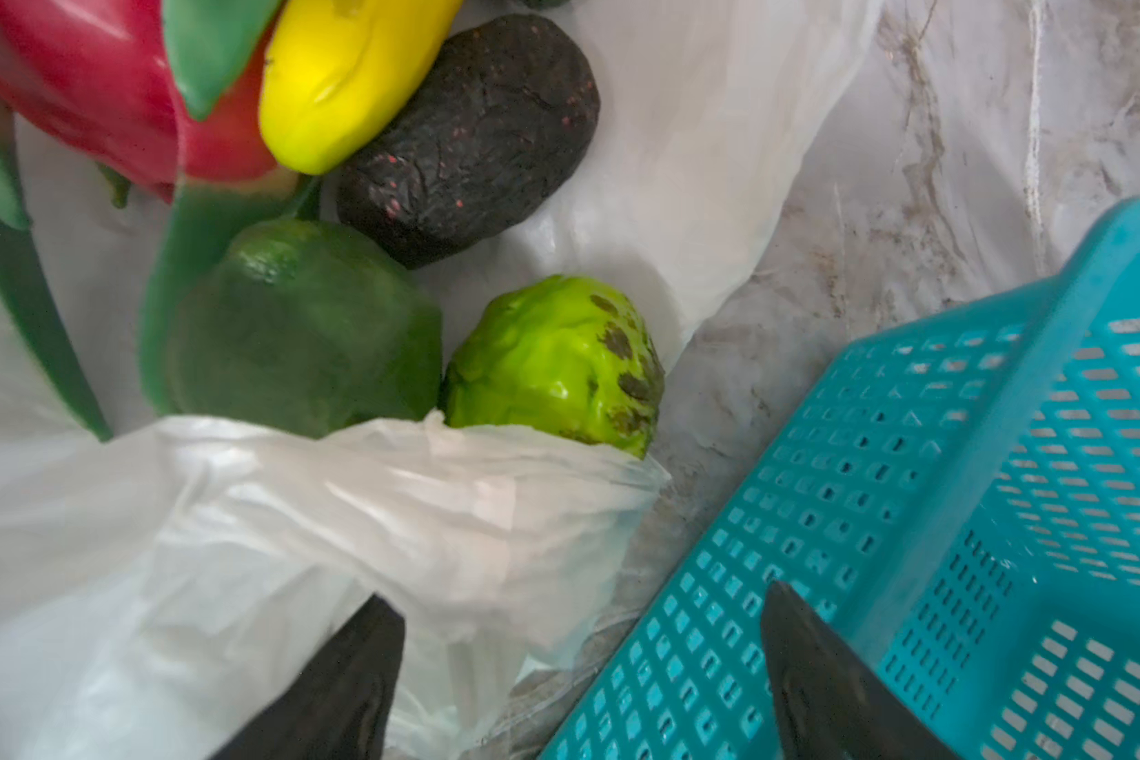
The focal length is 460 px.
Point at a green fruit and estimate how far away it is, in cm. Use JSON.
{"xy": [555, 365], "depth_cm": 11.5}
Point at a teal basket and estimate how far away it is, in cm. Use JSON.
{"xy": [1070, 402], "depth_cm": 18.2}
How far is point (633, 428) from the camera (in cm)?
12.1
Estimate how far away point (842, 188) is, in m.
0.222
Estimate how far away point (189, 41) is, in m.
0.089
